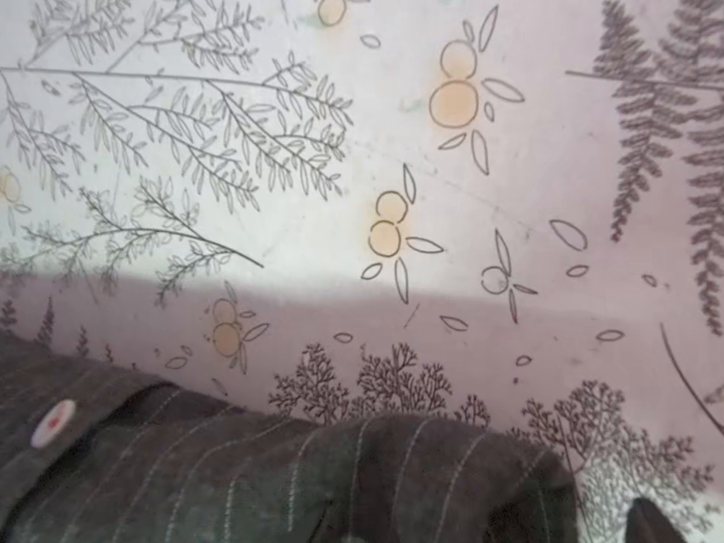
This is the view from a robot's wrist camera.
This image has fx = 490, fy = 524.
Depth estimate for the surface at (354, 240), please.
Answer: ~13.5 centimeters
am i right that the surface at (332, 205) is further from camera than the surface at (206, 293)
Reply YES or NO.
Answer: NO
Where along the depth axis is the surface at (415, 492), counting from the camera?
Answer: ~9.3 centimeters
